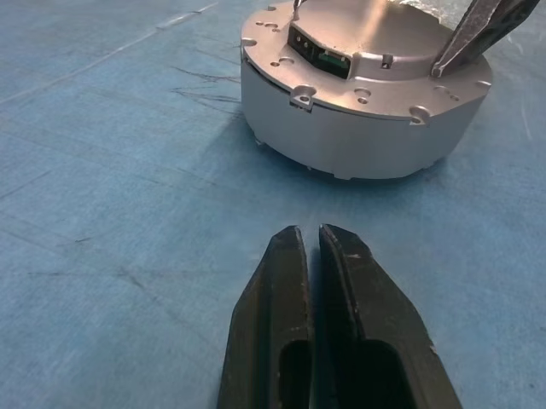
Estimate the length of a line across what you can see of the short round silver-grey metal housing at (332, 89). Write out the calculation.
True span ≈ 8.4 cm
Endpoints: (242, 89), (488, 89)
Apparent span = 488 - 242 = 246 px
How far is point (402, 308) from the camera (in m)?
0.065
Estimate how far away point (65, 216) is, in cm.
11.1
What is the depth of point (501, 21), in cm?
10.4
